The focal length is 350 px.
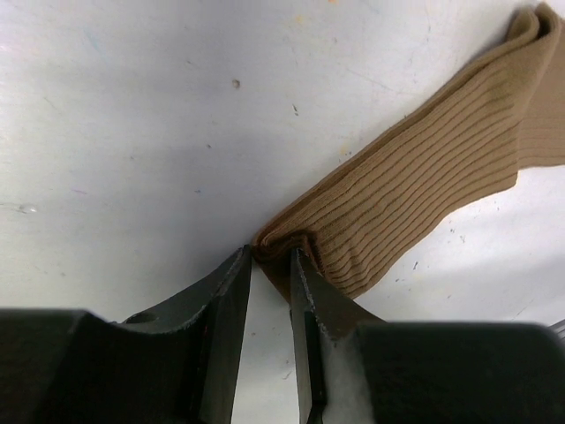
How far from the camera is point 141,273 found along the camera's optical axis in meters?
0.132

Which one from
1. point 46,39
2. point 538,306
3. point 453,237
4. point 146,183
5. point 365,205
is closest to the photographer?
point 46,39

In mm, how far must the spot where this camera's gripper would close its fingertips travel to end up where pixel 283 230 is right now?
13

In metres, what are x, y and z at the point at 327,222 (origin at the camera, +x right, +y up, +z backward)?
(0.022, -0.004, -0.161)

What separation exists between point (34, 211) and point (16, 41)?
0.047m

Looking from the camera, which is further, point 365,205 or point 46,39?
point 365,205

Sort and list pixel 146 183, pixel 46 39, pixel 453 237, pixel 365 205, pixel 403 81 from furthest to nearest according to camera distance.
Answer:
pixel 453 237, pixel 365 205, pixel 403 81, pixel 146 183, pixel 46 39

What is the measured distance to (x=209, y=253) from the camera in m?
0.143

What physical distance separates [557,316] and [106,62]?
0.624 m

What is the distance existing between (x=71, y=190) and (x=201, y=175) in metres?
0.041

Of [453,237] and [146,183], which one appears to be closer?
[146,183]

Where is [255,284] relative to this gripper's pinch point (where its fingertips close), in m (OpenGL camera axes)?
(-0.006, -0.016, -0.015)

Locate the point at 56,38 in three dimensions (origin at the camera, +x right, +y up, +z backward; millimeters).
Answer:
(-57, 44, -86)

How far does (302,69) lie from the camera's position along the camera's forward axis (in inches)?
4.80

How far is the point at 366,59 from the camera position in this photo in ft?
0.435

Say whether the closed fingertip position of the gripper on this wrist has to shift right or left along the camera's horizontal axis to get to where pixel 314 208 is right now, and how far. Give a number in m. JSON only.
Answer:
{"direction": "right", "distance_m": 0.021}

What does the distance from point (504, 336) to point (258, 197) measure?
113mm

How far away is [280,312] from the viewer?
0.184 m

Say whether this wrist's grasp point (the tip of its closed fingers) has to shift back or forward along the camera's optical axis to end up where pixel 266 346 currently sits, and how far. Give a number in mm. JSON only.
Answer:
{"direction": "forward", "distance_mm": 44}

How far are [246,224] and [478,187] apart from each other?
0.143 m

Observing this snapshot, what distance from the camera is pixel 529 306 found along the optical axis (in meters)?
0.401

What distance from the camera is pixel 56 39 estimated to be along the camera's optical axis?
0.086 meters

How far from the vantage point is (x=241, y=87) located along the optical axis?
115 mm

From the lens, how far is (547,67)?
18.3cm

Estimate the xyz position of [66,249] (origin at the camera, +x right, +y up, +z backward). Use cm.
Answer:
(-7.1, -1.2, -11.4)

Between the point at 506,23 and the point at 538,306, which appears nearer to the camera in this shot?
the point at 506,23
